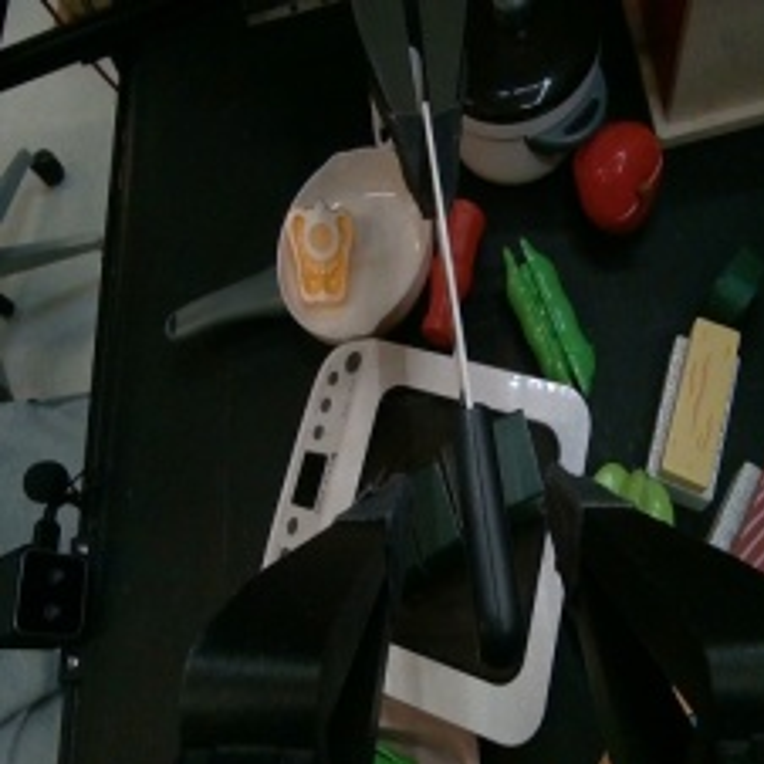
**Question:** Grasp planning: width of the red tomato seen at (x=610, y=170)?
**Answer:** 5.4 cm

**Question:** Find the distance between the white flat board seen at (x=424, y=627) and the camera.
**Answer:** 29.2 cm

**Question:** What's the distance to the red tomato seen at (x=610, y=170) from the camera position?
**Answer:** 34.3 cm

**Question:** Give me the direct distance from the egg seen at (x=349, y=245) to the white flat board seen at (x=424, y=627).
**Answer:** 21.7 cm

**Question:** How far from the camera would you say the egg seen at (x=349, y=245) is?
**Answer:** 39.3 cm

